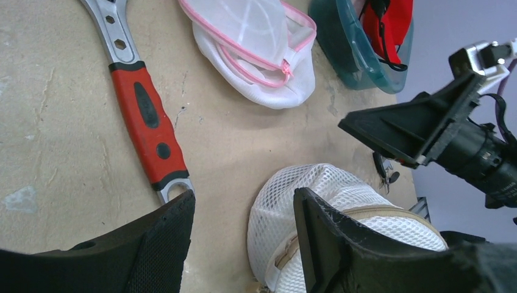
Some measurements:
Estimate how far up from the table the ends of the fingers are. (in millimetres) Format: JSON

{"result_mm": 116}

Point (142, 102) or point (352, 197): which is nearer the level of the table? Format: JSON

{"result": "point (142, 102)"}

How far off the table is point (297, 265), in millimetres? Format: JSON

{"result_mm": 88}

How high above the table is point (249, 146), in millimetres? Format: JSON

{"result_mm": 0}

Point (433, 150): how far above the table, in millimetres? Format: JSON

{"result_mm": 163}

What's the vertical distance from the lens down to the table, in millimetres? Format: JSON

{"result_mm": 230}

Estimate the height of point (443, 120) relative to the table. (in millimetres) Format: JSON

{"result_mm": 179}

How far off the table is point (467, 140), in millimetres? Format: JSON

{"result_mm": 187}

